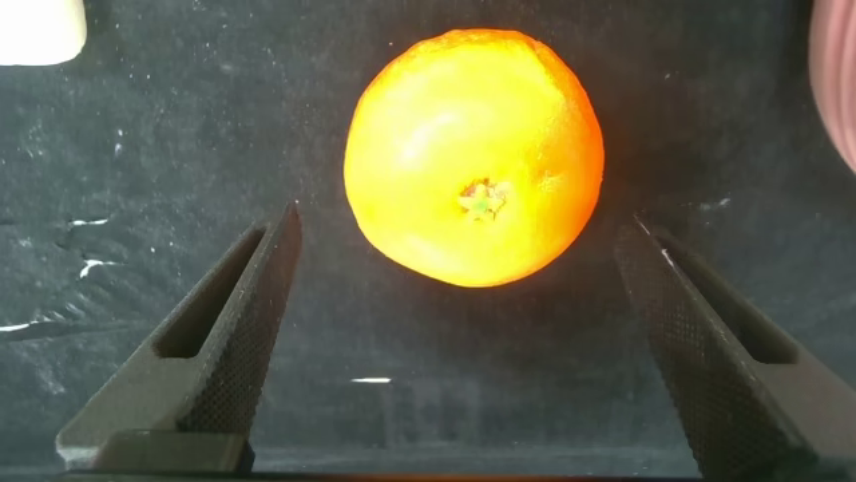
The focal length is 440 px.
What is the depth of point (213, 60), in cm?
14.1
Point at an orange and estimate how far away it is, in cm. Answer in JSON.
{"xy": [474, 153], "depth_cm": 10.5}
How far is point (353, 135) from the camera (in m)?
0.117
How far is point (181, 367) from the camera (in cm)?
8.6
